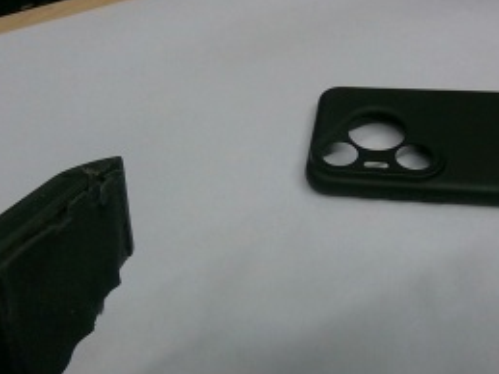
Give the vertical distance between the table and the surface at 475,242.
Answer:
Around 0.0 inches
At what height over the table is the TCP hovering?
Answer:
Around 2.8 inches
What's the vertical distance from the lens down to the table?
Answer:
Around 6.2 inches
